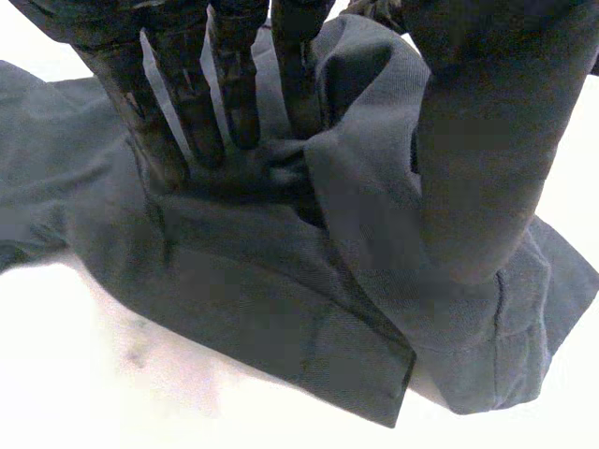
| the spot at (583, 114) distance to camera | 384 millimetres |
